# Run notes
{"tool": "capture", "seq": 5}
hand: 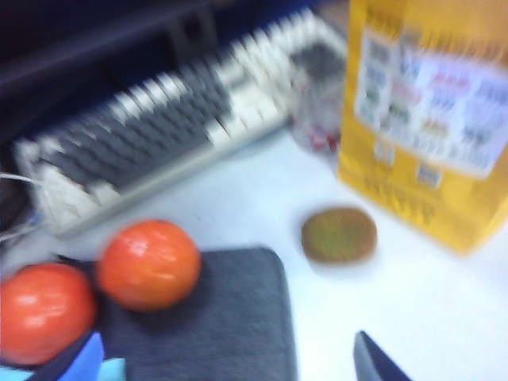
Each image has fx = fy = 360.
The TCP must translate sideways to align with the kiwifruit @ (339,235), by 7.8 cm right.
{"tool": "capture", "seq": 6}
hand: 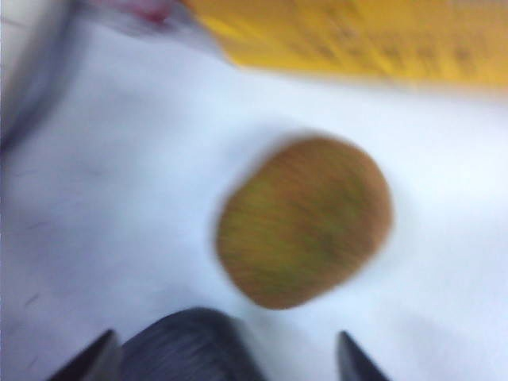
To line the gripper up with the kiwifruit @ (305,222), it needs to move 2.4 cm right.
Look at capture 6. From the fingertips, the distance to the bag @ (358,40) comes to 10.7 cm.
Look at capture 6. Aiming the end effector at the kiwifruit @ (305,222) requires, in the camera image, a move up.
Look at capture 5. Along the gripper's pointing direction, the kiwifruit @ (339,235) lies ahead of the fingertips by 20.0 cm.
